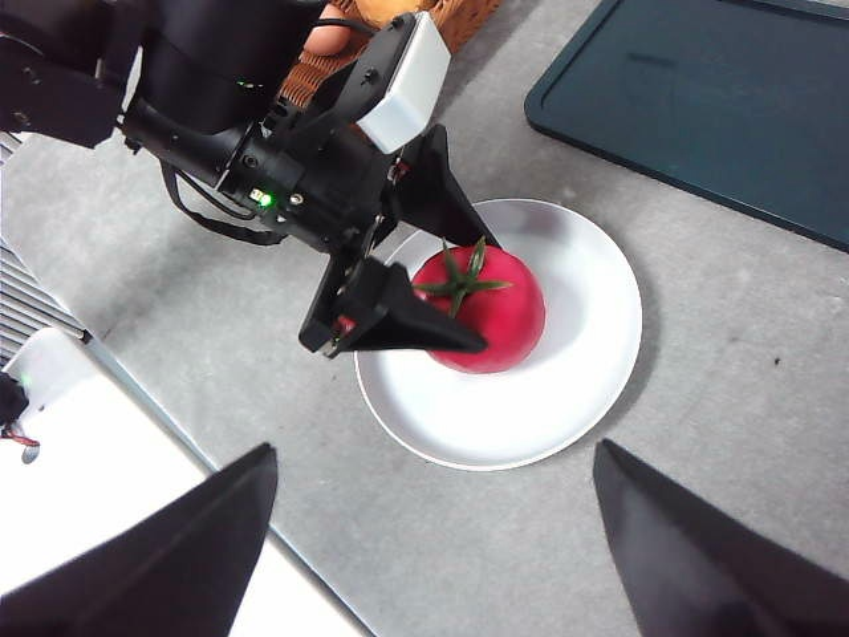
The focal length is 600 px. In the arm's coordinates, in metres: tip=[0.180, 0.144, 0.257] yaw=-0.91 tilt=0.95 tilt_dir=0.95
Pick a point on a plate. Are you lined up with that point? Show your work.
Plate: at (508, 418)
Where the gripper would land, going straight down: (598, 583)
Gap right in the picture: about -0.039 m
Gap up in the picture: about 0.091 m
Picture right, in the arm's axes = (cos(yaw), sin(yaw)) = (cos(-0.91), sin(-0.91)) = (0.614, -0.790)
Picture up, in the arm's axes = (-sin(yaw), cos(yaw)) = (0.790, 0.614)
Move = gap right * picture right + gap up * picture up = -0.039 * (0.614, -0.790) + 0.091 * (0.790, 0.614) = (0.048, 0.087) m
New position = tip + move = (0.180, 0.144) + (0.048, 0.087) = (0.228, 0.231) m
Length of the move = sqrt(0.048^2 + 0.087^2) = 0.099 m
Lined up (within 0.02 m)? 0.099 >= 0.02, so no
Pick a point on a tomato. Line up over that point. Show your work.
Tomato: at (482, 282)
Where the gripper would land, going straight down: (598, 583)
Gap right in the picture: about -0.032 m
Gap up in the picture: about 0.146 m
Picture right, in the arm's axes = (cos(yaw), sin(yaw)) = (cos(-0.91), sin(-0.91)) = (0.614, -0.790)
Picture up, in the arm's axes = (-sin(yaw), cos(yaw)) = (0.790, 0.614)
Move = gap right * picture right + gap up * picture up = -0.032 * (0.614, -0.790) + 0.146 * (0.790, 0.614) = (0.096, 0.115) m
New position = tip + move = (0.180, 0.144) + (0.096, 0.115) = (0.276, 0.259) m
Length of the move = sqrt(0.096^2 + 0.115^2) = 0.150 m
Already lined up (within 0.02 m)? 0.150 >= 0.02, so no
